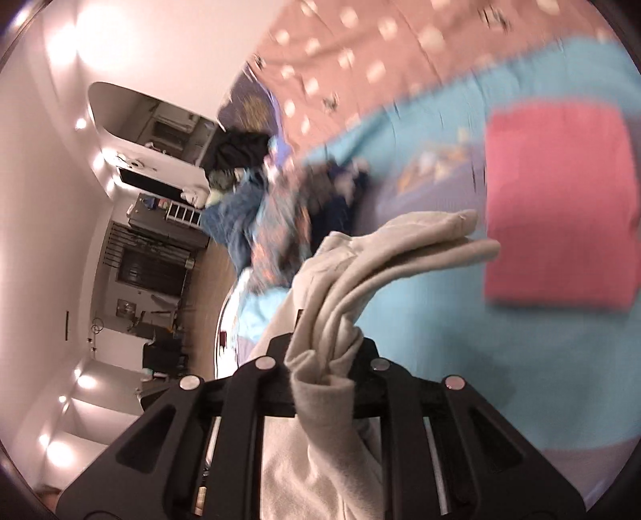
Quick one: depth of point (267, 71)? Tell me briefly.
Maybe 90.8 cm.
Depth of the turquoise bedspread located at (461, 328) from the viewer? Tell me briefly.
Looks like 24.0 cm.
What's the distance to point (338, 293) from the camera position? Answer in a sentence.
It's about 9.0 cm away.
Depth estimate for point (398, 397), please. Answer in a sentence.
It's 6.1 cm away.
